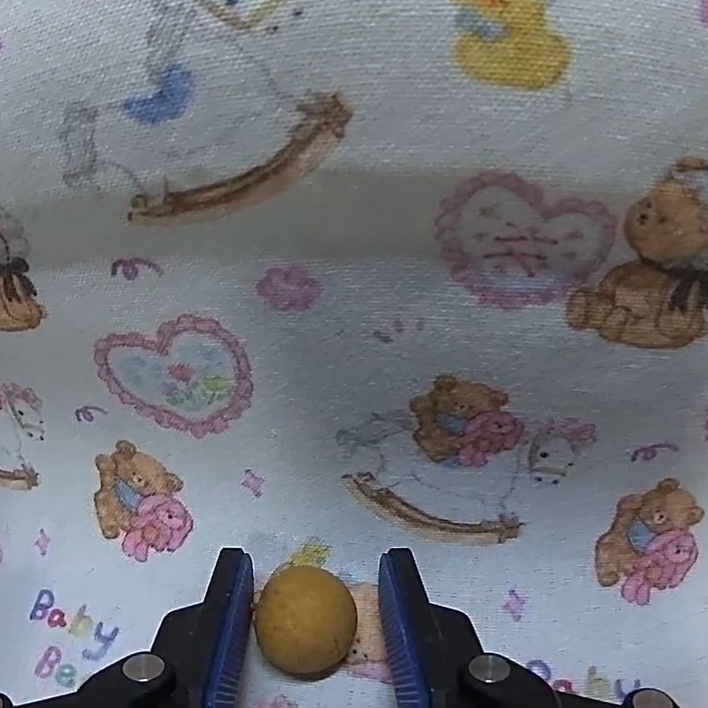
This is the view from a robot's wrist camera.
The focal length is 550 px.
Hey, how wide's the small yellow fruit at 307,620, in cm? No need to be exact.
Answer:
2cm.
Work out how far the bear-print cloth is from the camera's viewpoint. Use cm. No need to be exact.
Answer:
8cm.
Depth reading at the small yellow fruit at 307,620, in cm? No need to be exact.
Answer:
11cm.
